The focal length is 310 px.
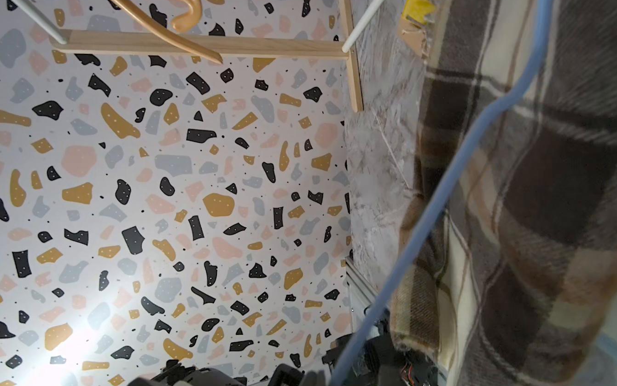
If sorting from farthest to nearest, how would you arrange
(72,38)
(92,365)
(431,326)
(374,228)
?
(92,365) → (374,228) → (72,38) → (431,326)

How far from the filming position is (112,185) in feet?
2.313

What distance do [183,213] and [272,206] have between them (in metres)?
0.196

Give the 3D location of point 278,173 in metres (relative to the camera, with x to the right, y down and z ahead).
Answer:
(-0.066, -0.042, 0.767)

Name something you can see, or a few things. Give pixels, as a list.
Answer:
- brown plaid scarf (564, 174)
- wire (444, 183)

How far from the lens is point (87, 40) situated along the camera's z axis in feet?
1.676

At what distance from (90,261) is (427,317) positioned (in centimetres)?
73.9

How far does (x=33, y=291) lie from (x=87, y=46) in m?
0.495

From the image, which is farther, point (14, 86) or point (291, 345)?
point (291, 345)

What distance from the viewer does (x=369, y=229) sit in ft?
2.128

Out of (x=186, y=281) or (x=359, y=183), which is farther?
(x=186, y=281)

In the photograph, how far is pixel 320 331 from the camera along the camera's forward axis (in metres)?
0.871

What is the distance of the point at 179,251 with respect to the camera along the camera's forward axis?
2.480 ft

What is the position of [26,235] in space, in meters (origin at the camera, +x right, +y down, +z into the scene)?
(-0.541, 0.080, 0.692)

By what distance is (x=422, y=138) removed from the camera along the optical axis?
0.248 meters

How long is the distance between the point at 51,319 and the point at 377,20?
852 millimetres

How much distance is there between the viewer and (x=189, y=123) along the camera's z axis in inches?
27.96

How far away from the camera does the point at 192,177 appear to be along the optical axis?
73.3cm
